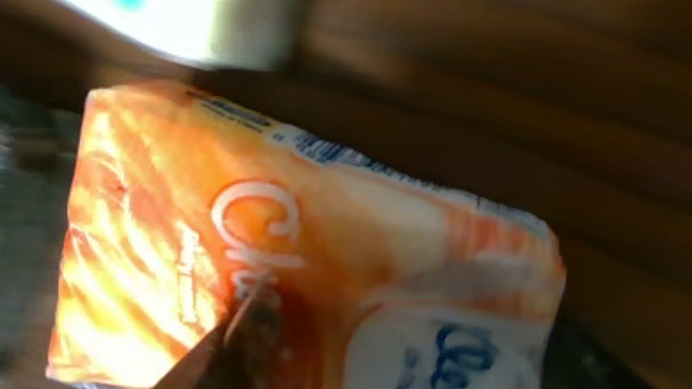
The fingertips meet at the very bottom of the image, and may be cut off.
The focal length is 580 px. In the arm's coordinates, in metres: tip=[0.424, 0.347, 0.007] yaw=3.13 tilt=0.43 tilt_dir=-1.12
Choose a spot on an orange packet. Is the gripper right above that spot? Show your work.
Orange packet: pixel (295, 308)
Going straight down, the gripper lands at: (377, 372)
Gap right in the image ≈ -0.010 m
Gap up in the image ≈ 0.013 m
Image right, in the arm's axes = (cos(yaw), sin(yaw)) = (cos(3.13), sin(3.13)) = (-1.000, 0.012)
Image up, in the arm's axes = (-sin(yaw), cos(yaw)) = (-0.012, -1.000)
Move = gap right × image right + gap up × image up = -0.010 × (-1.000, 0.012) + 0.013 × (-0.012, -1.000) = (0.010, -0.013) m
Goal = tip + move = (0.424, 0.347) + (0.010, -0.013) = (0.434, 0.334) m
Distance to move = √(0.010² + (-0.013)²) = 0.016 m
Lined up (within 0.02 m)? 0.016 < 0.02, so yes
